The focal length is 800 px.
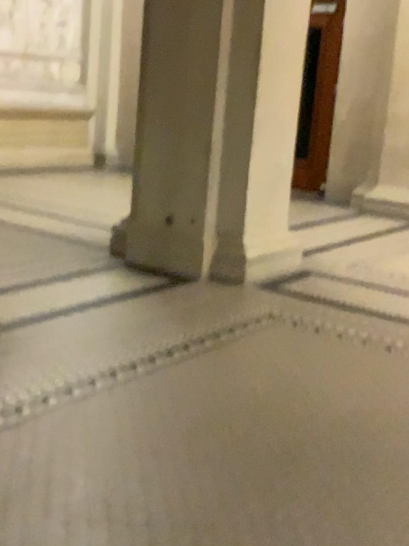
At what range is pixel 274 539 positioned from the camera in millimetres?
2134

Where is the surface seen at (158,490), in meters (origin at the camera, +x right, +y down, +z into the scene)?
(-0.13, 0.61, 2.31)

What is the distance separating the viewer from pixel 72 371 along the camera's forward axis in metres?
3.13

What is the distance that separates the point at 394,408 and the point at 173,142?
244 centimetres

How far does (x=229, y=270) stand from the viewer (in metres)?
4.84

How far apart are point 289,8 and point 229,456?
3165 millimetres

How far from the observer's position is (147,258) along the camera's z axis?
16.2ft

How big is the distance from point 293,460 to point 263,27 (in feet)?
9.68

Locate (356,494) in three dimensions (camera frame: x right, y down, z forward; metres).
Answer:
(0.44, 0.64, 2.40)

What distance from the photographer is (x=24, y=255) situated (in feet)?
15.8

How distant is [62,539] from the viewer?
2037 mm

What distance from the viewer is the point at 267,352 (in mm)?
3527

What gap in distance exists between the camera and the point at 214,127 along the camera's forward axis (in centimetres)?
484

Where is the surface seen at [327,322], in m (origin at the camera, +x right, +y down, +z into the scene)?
(0.61, 0.24, 4.03)

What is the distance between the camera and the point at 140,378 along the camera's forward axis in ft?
10.2
